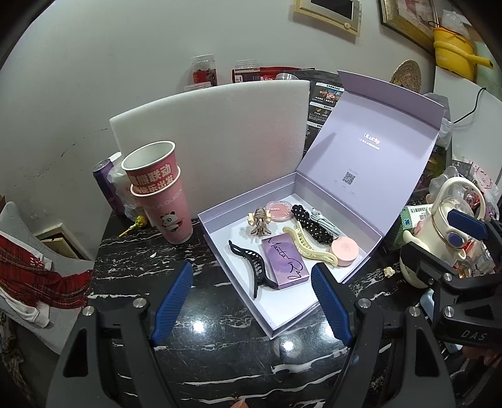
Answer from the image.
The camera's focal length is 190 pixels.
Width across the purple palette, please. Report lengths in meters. 0.050
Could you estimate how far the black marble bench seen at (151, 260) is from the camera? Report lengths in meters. 0.323
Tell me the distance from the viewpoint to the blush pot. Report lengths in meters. 0.378
